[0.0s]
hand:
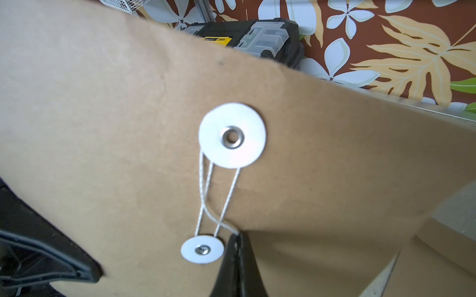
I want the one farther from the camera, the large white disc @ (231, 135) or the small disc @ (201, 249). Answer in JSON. {"answer": "small disc"}
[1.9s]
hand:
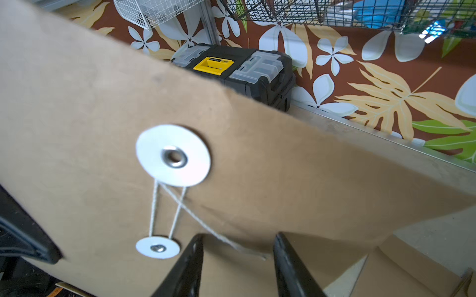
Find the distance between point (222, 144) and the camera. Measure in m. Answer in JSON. {"answer_m": 0.060}
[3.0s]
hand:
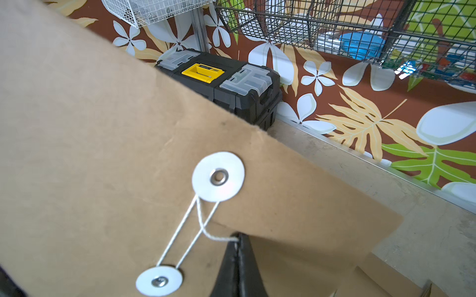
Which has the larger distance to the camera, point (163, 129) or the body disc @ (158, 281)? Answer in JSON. {"answer": "body disc @ (158, 281)"}
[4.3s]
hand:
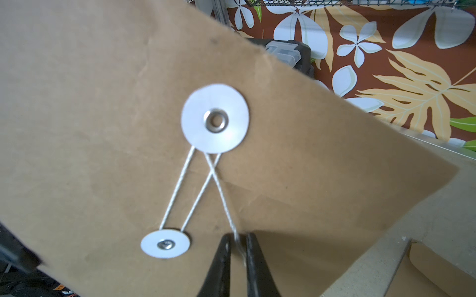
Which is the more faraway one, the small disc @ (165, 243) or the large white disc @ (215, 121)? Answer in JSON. {"answer": "small disc"}
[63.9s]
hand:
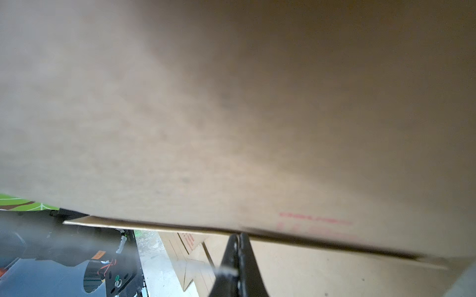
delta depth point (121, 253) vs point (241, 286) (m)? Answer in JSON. {"answer_m": 0.320}
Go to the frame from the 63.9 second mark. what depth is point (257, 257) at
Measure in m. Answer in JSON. {"answer_m": 0.279}
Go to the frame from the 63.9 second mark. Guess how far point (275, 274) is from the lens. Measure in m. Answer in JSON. {"answer_m": 0.256}
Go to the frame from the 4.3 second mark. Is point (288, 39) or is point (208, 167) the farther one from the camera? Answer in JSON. {"answer": "point (288, 39)"}
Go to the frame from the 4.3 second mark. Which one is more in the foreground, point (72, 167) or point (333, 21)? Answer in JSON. {"answer": "point (72, 167)"}
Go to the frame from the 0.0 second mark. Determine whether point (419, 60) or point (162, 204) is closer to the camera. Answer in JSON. {"answer": "point (162, 204)"}
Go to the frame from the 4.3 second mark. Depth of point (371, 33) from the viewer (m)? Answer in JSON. {"answer_m": 0.369}
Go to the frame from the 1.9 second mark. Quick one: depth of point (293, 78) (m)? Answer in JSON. {"answer_m": 0.489}
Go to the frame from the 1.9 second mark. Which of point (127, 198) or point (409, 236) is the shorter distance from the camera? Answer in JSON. {"answer": "point (127, 198)"}
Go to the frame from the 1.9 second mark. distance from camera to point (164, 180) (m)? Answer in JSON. {"answer_m": 0.069}
